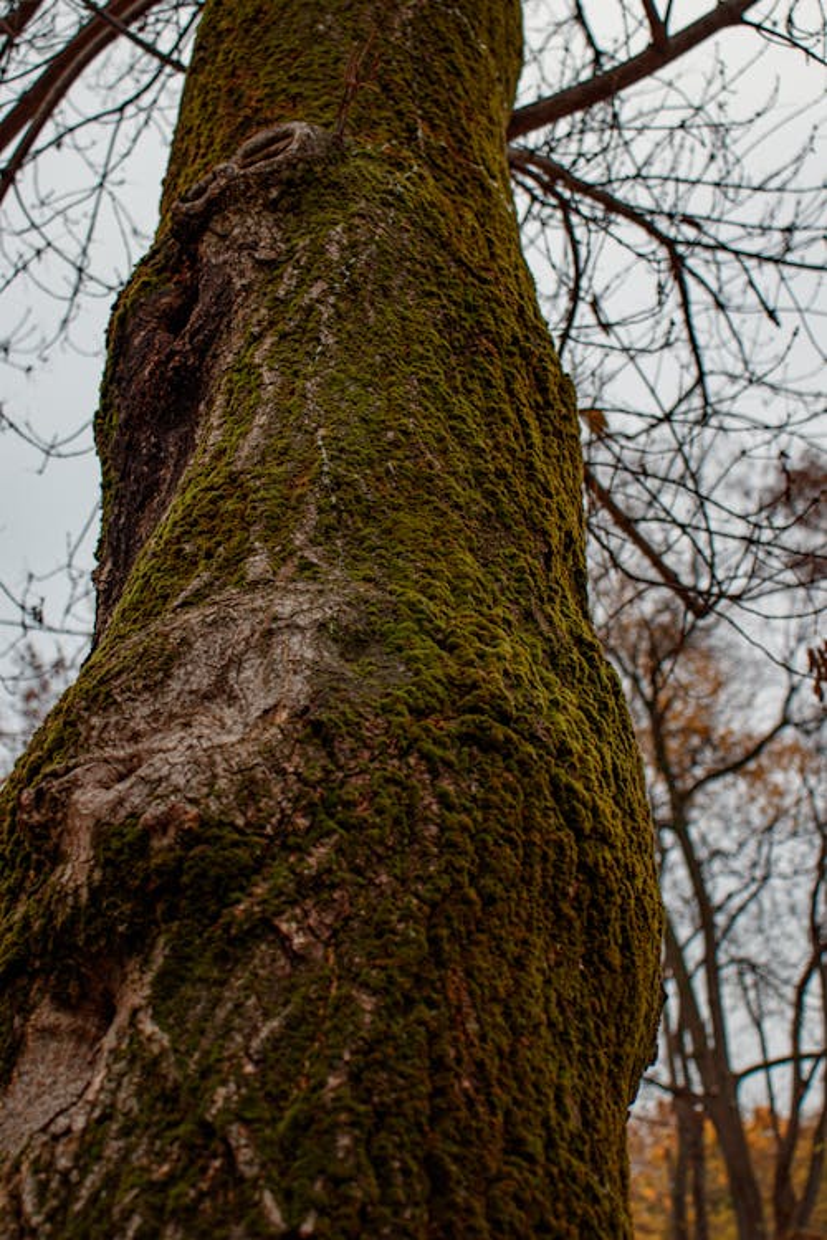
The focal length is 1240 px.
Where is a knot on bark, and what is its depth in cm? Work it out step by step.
Position in the image: (252, 171)
Edge pixels: (172, 219), (325, 129)
Apparent size = √((325 - 172)² + (219 - 129)²) = 178 px
Actual size ≈ 18.0 cm
Depth = focal length × actual size / apparent size = 1240 × 18.0 / 178 = 125.4 cm
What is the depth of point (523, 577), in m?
1.068
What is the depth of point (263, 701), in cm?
93.2
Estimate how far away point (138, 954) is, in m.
0.867
